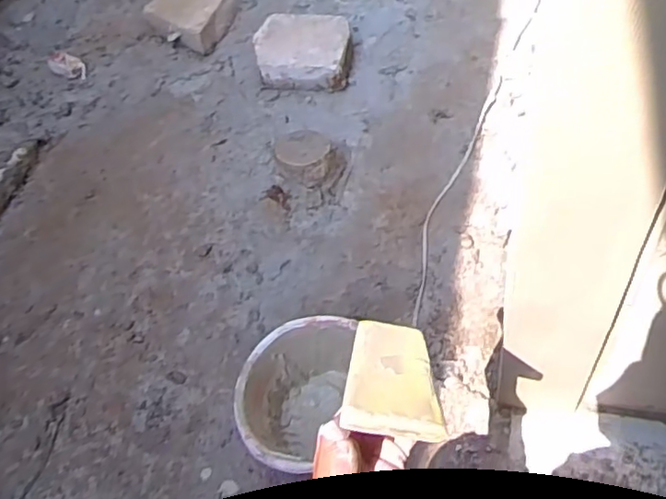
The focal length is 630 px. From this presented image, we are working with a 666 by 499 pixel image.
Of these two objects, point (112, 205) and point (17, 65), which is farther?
point (17, 65)

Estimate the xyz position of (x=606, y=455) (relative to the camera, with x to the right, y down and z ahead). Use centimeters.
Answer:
(38.5, 29.0, 86.1)

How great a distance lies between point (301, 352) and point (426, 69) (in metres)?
0.791

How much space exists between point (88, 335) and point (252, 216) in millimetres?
390

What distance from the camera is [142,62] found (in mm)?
1651

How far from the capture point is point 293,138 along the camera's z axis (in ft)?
4.244

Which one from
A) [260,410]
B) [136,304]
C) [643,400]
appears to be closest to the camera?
[643,400]

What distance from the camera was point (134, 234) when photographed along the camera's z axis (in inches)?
53.17

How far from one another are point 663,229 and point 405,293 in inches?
24.78

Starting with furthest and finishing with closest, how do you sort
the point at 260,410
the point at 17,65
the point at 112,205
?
the point at 17,65 → the point at 112,205 → the point at 260,410

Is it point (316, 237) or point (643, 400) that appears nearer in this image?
point (643, 400)

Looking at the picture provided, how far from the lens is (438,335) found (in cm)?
109.6

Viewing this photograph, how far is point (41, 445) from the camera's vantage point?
112.0 cm

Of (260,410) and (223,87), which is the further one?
(223,87)

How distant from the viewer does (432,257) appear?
1172 mm

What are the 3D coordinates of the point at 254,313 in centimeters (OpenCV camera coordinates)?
(-14.6, 12.0, 119.4)

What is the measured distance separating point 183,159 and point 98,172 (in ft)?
0.656

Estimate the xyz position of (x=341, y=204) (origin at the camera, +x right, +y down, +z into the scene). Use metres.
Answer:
(0.018, -0.091, 1.279)

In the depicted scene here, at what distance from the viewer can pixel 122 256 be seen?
134.8 centimetres

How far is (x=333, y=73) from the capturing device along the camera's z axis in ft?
4.752

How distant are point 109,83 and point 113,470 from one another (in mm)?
1003

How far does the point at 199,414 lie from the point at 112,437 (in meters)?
0.151

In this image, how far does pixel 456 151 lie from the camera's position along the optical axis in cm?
132.5
